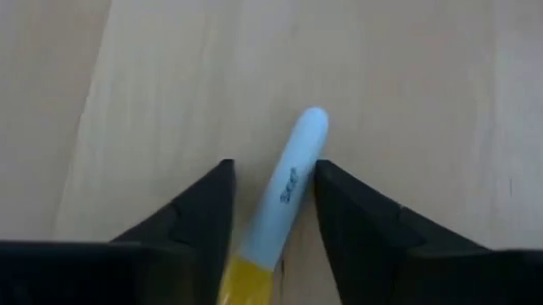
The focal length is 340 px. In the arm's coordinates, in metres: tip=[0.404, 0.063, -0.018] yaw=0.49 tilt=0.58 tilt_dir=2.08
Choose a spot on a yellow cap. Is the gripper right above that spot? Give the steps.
Yellow cap: pixel (246, 285)
Spot straight below the gripper: (274, 180)
Gap right in the picture ~ -0.009 m
Gap up in the picture ~ -0.028 m
Picture right, in the arm's axes = (cos(yaw), sin(yaw)) = (cos(0.49), sin(0.49)) = (0.882, 0.471)
Picture up, in the arm's axes = (-sin(yaw), cos(yaw)) = (-0.471, 0.882)
Move = gap right * picture right + gap up * picture up = -0.009 * (0.882, 0.471) + (-0.028) * (-0.471, 0.882) = (0.005, -0.029) m
New position = tip + move = (0.404, 0.063) + (0.005, -0.029) = (0.409, 0.034) m
Length of the move = sqrt(0.005**2 + (-0.029)**2) = 0.029 m
Lined up (within 0.02 m)? 0.029 >= 0.02, so no
